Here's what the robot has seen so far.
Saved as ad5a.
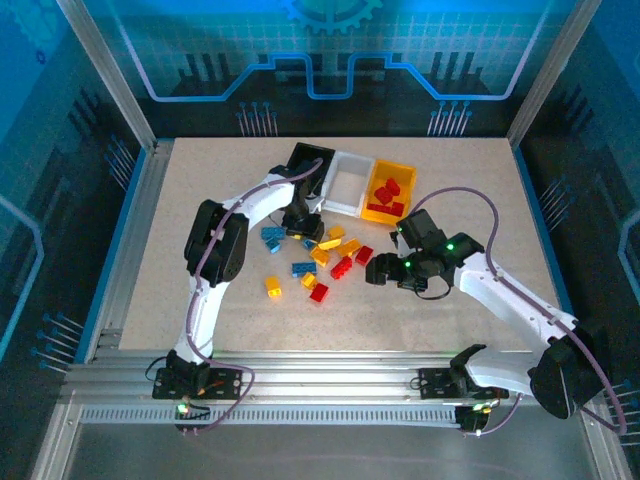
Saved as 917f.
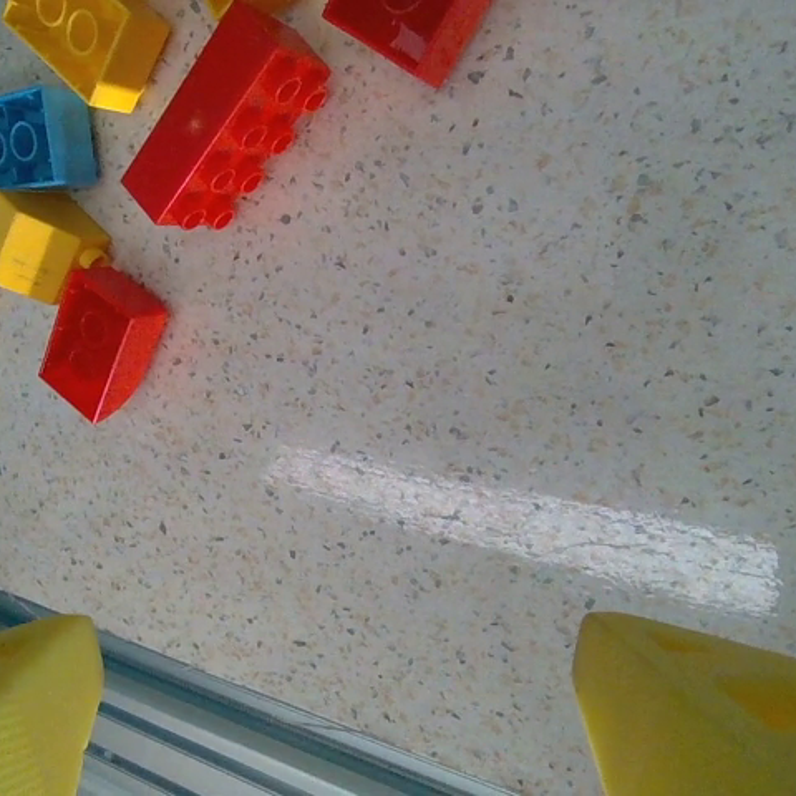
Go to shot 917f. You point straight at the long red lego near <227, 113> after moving three centimetres left and seven centimetres up.
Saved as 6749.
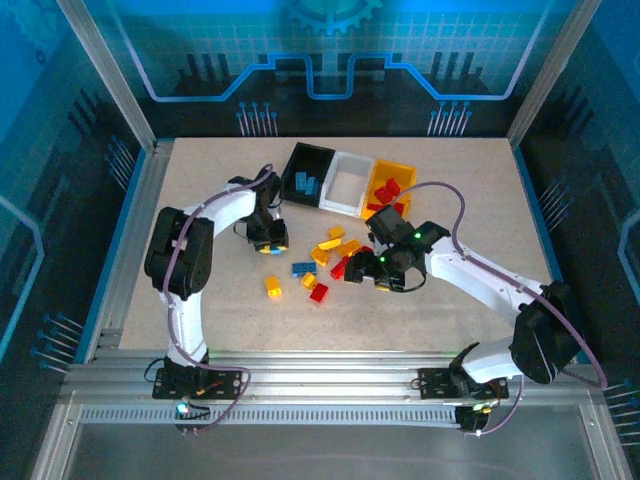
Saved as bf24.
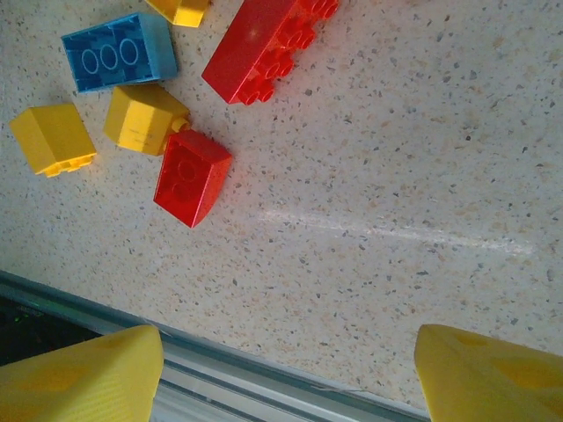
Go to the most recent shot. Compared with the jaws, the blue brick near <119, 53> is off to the left.
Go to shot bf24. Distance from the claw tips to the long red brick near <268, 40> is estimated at twelve centimetres.
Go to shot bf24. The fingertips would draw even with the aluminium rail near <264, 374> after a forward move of twelve centimetres.
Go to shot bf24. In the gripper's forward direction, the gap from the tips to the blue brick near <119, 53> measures fourteen centimetres.
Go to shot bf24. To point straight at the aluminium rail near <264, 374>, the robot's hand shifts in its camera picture down.
